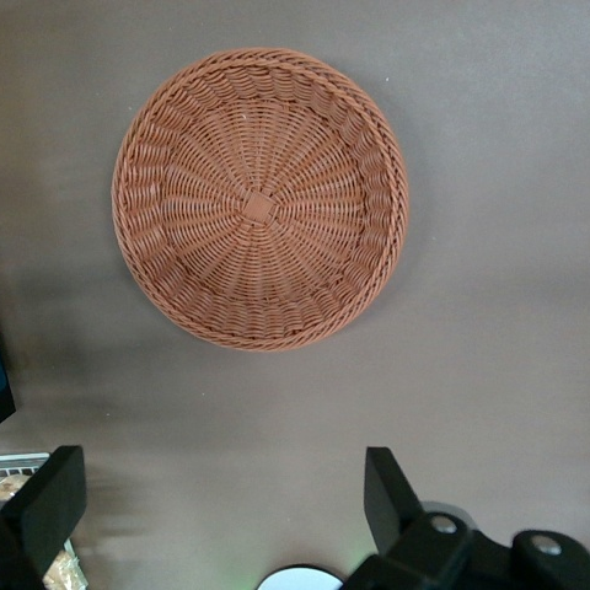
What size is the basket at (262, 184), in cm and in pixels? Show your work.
Real size ≈ 29.0 cm
Edges: (259, 48), (259, 349)
Apparent size = 349 − 48 = 301 px
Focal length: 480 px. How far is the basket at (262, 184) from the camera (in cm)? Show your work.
Depth = focal length × real size / apparent size = 480 × 29.0 / 301 = 46.2 cm
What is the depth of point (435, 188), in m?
0.491
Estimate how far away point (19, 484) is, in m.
0.636
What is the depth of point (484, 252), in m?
0.504
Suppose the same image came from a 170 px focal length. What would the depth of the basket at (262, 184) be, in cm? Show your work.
Depth = focal length × real size / apparent size = 170 × 29.0 / 301 = 16.4 cm
